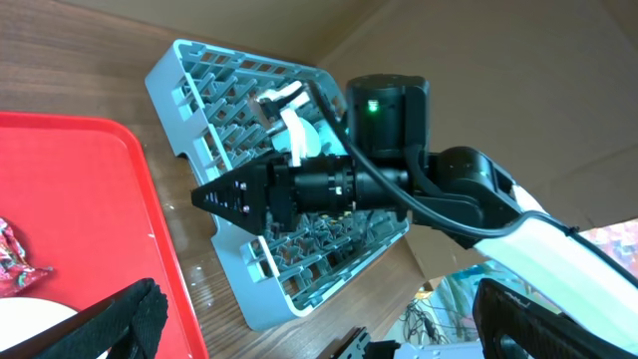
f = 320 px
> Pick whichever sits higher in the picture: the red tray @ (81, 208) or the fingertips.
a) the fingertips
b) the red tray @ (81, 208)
b
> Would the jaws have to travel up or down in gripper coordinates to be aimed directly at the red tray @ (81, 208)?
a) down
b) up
a
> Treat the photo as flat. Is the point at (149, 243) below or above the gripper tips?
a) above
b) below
a
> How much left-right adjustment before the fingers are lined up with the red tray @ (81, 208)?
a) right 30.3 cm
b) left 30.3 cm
b
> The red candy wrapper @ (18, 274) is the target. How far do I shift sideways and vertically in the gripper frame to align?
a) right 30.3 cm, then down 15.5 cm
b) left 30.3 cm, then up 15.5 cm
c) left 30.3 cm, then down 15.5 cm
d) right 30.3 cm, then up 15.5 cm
c
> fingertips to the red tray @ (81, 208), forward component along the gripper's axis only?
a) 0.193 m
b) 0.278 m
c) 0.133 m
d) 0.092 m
b
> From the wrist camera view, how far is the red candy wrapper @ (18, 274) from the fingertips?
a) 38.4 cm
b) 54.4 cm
a
